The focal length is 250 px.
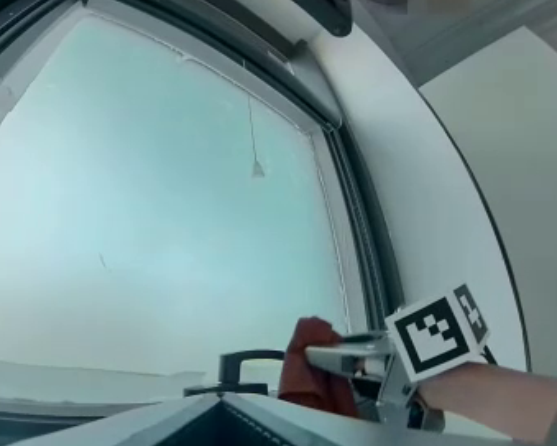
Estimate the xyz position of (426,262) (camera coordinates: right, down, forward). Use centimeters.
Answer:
(36.7, 8.3, 59.5)

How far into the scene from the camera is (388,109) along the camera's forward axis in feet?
2.627

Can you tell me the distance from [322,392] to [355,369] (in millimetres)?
62

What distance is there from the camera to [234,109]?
593 mm

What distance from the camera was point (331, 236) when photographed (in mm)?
678

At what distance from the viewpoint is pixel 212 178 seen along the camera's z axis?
0.431 metres

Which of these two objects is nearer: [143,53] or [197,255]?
[197,255]

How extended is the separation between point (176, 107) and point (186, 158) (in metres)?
0.129

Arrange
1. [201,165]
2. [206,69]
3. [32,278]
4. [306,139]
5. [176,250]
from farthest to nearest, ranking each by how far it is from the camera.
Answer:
[306,139] > [206,69] > [201,165] > [176,250] > [32,278]

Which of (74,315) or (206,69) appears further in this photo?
(206,69)

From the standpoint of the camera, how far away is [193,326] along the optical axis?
282 mm

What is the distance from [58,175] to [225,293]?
27.9 centimetres

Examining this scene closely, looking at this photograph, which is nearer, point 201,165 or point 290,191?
point 201,165

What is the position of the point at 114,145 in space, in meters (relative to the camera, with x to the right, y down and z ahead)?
(-0.228, -0.123, 0.310)

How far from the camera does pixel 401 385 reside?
0.198 m

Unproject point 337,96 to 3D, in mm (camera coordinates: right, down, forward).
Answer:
(236, -483, 957)

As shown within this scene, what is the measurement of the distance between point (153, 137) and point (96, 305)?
28.4 cm

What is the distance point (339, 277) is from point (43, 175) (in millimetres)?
625

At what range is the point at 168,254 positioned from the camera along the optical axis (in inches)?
11.89

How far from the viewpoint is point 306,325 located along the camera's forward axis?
30.9cm

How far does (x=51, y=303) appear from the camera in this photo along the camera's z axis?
17.2cm

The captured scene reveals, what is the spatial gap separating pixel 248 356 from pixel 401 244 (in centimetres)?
52.3

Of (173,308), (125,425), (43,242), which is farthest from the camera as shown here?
(173,308)
